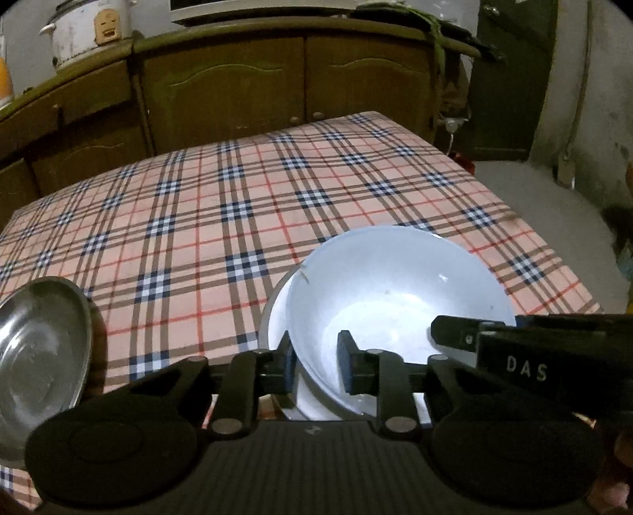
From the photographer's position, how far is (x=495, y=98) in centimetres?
125.5

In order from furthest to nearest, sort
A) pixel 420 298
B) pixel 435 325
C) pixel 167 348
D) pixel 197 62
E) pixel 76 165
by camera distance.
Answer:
pixel 76 165 → pixel 197 62 → pixel 167 348 → pixel 420 298 → pixel 435 325

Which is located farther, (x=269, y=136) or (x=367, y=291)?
(x=269, y=136)

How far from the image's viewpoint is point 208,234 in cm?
32.0

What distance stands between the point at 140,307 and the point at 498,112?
1937 mm

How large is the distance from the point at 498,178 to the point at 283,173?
1569 millimetres

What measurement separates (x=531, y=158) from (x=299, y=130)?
210.3cm

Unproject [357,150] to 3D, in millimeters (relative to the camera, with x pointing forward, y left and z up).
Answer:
(488, -74, 213)

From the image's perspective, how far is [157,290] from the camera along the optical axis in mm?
261

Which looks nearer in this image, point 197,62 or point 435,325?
point 435,325

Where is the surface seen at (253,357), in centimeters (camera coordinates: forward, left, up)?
(10.1, 2.2, -3.1)

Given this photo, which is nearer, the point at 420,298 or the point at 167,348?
the point at 420,298

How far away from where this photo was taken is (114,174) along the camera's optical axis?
44.0cm

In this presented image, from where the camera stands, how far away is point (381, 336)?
173mm

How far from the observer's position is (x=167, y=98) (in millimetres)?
518

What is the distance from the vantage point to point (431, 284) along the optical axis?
18.6 centimetres

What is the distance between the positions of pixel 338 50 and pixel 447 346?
0.675 m

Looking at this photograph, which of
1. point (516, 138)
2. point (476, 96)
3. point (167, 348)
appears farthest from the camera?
point (516, 138)

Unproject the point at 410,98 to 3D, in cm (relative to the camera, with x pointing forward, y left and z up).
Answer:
(66.8, -25.2, 46.3)

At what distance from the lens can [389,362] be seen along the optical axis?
94 mm

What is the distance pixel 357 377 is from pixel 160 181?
1.442 feet

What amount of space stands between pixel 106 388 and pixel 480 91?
1822 mm

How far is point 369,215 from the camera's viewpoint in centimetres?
35.3
